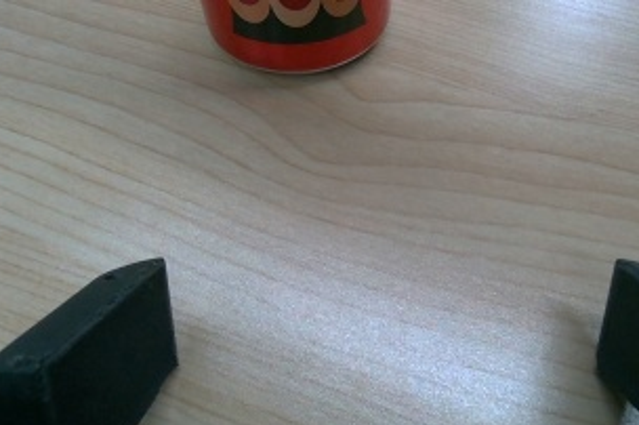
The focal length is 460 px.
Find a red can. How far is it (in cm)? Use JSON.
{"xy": [284, 36], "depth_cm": 12.2}
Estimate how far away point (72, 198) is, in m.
0.118
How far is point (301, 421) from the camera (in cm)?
9.3
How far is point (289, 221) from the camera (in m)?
0.114
